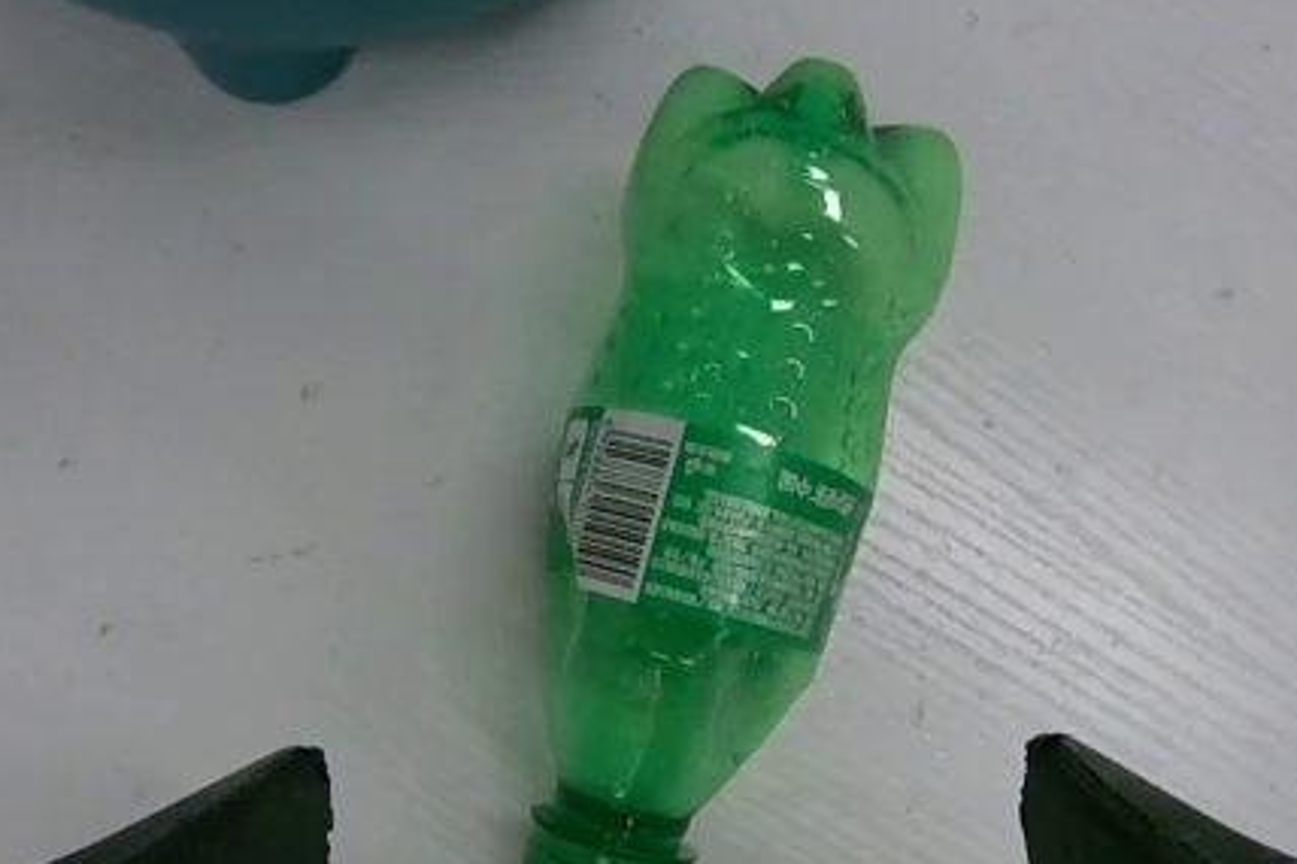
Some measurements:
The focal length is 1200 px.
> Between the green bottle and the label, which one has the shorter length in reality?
the label
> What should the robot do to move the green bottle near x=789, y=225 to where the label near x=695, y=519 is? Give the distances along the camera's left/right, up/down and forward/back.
left: 0.6 inches, down: 1.9 inches, back: 0.2 inches
